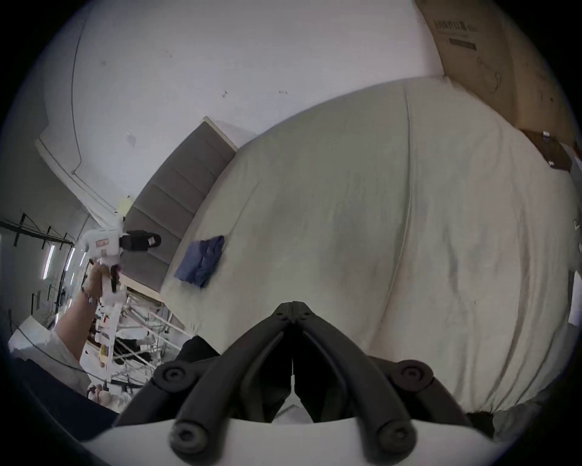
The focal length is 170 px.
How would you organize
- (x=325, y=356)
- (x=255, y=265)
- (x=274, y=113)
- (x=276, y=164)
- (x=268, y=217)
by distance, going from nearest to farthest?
(x=325, y=356) → (x=255, y=265) → (x=268, y=217) → (x=276, y=164) → (x=274, y=113)

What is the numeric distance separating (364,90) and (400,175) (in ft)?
2.372

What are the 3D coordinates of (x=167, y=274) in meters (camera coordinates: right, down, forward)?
(-0.673, 0.223, 0.763)

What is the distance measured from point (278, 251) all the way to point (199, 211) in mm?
743

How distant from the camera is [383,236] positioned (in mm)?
266

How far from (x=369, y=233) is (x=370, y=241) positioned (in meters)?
0.016

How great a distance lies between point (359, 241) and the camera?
28.7 cm

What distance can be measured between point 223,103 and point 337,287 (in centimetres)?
127.3

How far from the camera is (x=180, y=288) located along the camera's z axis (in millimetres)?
593

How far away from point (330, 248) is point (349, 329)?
0.147m

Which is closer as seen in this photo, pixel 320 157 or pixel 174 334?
pixel 320 157

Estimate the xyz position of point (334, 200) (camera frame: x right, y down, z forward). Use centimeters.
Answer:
(9.6, -7.4, 37.0)

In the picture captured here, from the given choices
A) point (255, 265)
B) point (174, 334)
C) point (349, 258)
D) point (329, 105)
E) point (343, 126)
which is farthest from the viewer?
point (174, 334)

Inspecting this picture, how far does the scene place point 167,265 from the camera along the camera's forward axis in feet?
2.550

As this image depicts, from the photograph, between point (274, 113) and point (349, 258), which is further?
point (274, 113)

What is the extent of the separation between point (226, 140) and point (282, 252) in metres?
1.169

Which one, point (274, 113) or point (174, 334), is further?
point (174, 334)

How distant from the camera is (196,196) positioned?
37.01 inches

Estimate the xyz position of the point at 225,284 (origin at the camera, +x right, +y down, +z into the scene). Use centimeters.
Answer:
(-18.0, 14.0, 43.8)

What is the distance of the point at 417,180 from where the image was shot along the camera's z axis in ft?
0.886

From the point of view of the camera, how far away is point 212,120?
1024mm

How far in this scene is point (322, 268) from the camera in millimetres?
303

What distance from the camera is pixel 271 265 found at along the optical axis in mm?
378
